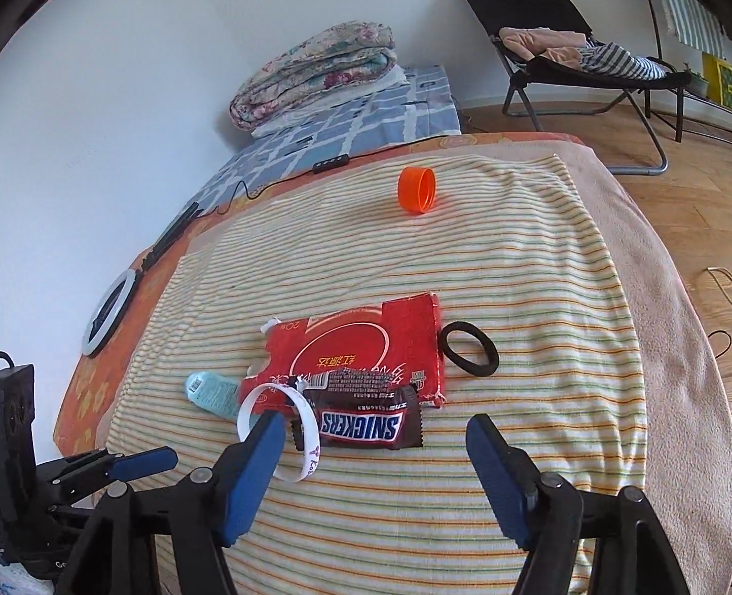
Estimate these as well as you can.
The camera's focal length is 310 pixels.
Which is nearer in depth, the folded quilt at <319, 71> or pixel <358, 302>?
Pixel <358, 302>

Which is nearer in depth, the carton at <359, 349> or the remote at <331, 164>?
The carton

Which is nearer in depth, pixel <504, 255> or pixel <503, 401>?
Pixel <503, 401>

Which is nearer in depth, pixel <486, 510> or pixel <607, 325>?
Pixel <486, 510>

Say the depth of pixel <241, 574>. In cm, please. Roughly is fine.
Roughly 14 centimetres

